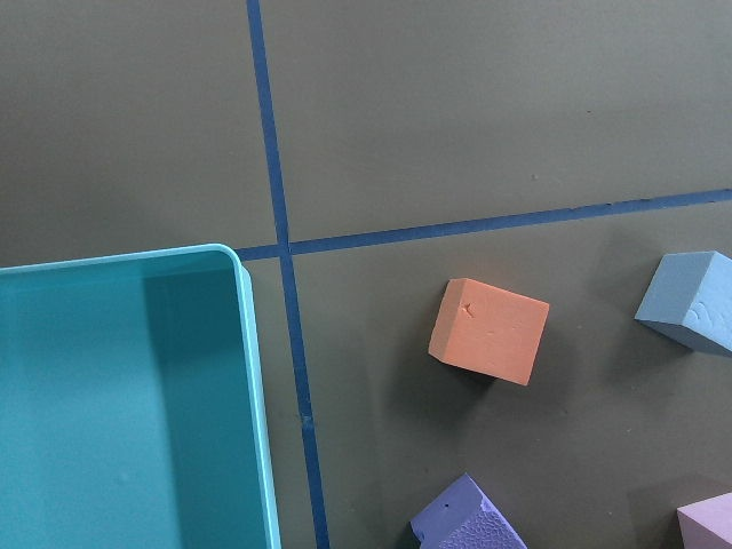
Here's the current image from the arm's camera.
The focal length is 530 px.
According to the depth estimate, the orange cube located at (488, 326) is 36.6 cm from the camera.
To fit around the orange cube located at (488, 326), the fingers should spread 7.5 cm.
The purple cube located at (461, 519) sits 37.1 cm from the camera.
